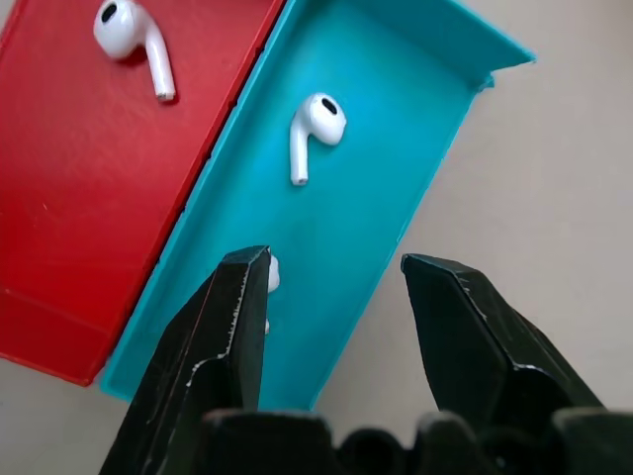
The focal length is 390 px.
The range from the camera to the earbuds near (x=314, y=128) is 14.1 centimetres.
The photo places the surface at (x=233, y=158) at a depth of 13.8 centimetres.
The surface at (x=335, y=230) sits 15.1 centimetres from the camera.
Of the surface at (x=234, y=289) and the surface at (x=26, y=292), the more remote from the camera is the surface at (x=26, y=292).
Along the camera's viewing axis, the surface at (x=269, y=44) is 12.5 centimetres out.
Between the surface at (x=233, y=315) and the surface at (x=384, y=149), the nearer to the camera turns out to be the surface at (x=233, y=315).
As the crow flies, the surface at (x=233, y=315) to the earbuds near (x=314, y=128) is 9.2 centimetres.
